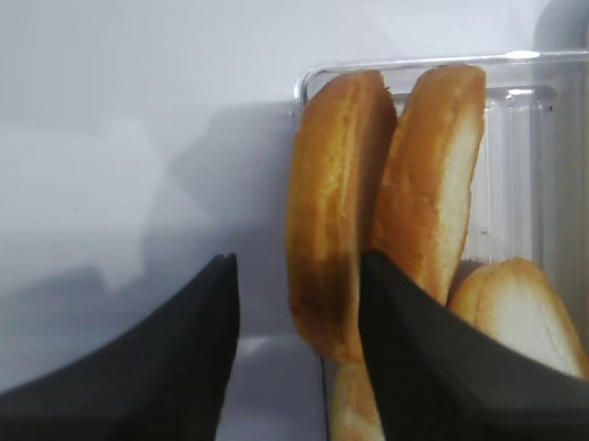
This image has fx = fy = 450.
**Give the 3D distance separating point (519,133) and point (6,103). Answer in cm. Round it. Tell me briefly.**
Point (519,133) and point (6,103) are 23cm apart.

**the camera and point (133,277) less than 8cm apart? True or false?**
False.

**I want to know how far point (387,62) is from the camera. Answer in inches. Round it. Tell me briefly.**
Along the camera's viewing axis, point (387,62) is 8in out.

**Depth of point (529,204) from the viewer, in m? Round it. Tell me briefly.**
The depth of point (529,204) is 0.22m.

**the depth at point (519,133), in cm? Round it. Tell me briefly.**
Point (519,133) is at a depth of 22cm.

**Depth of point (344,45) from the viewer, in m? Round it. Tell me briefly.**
Looking through the camera, point (344,45) is about 0.20m away.

